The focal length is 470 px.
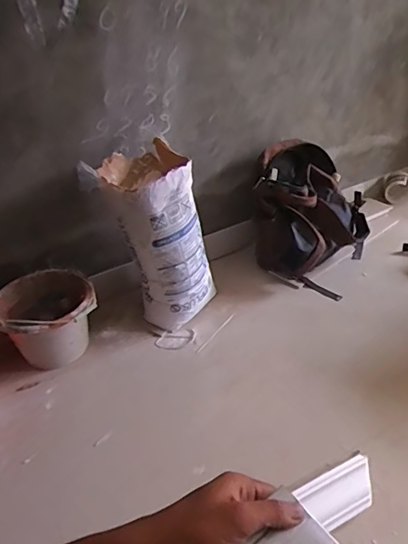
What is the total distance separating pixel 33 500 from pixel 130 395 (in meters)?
0.321

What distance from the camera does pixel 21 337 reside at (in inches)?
48.33

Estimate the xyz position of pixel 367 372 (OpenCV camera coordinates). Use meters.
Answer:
(0.431, 0.264, 1.243)

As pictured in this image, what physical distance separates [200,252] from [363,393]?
59.9 cm

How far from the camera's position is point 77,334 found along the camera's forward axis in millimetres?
1318

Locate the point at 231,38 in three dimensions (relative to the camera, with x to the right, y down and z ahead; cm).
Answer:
(8.8, -76.0, 150.4)

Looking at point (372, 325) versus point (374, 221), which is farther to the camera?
point (374, 221)

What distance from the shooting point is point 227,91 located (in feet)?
5.156

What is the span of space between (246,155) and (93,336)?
0.846 metres

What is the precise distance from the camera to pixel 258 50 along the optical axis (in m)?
1.564

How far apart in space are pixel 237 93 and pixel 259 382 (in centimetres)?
97.2

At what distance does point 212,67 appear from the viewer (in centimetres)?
151.4

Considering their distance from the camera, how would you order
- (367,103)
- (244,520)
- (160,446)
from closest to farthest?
(244,520) → (160,446) → (367,103)

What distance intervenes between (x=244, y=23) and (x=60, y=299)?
1059 mm

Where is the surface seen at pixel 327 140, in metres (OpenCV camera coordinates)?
(0.494, -0.526, 1.865)

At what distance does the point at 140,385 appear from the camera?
126.5 centimetres

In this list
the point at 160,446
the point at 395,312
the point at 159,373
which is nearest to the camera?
the point at 160,446

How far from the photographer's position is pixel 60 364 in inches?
53.75

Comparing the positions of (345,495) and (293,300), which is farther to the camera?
(293,300)

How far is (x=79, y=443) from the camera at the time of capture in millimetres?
1162

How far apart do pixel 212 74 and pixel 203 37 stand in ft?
0.378

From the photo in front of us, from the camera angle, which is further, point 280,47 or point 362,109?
point 362,109

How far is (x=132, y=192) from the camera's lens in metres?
1.205
